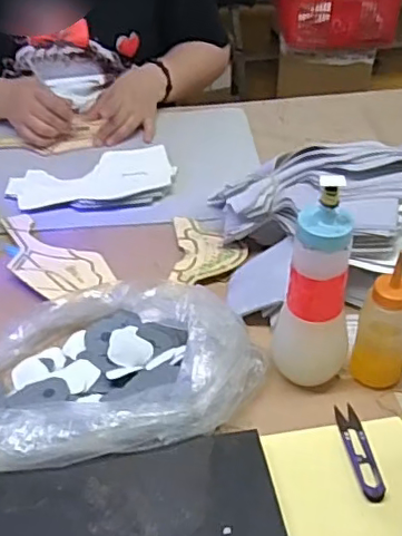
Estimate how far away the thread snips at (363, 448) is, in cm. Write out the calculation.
Endpoints: (338, 407), (375, 504)
True size ≈ 9.0 cm
Apparent size = √((375 - 338)² + (504 - 407)²) = 104 px
Focal length ≈ 630 px
Depth = focal length · true size / apparent size = 630 · 9.0 / 104 = 54.5 cm
